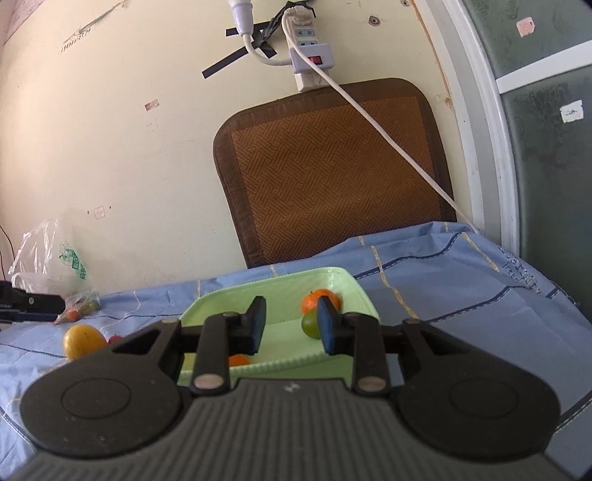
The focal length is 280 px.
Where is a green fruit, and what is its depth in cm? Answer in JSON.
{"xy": [309, 324], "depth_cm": 25.9}
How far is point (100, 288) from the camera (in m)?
0.56
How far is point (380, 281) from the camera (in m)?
0.36
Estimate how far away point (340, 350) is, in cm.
9.5
